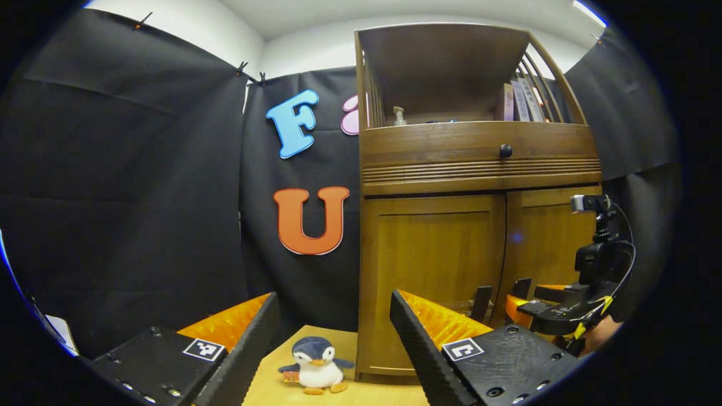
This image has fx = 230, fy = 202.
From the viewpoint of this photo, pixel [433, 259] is thirty-eight centimetres away.
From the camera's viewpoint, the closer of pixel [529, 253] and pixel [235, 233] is pixel [529, 253].
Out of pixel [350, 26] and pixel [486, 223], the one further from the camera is pixel [350, 26].
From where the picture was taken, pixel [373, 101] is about fifty-eight centimetres away.
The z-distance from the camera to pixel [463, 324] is nine centimetres.
